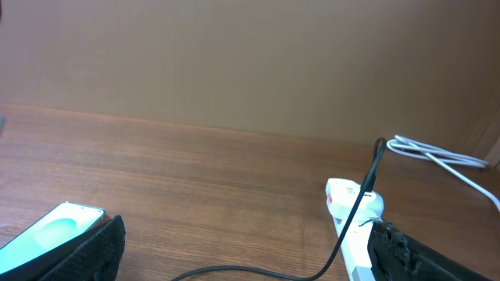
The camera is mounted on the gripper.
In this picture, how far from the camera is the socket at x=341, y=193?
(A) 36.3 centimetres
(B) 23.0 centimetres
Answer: A
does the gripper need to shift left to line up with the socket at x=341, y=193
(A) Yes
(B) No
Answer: B
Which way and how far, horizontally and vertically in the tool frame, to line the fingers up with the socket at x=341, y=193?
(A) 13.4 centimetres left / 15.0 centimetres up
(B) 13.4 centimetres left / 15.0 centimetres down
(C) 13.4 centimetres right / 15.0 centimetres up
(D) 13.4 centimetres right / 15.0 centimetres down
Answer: D
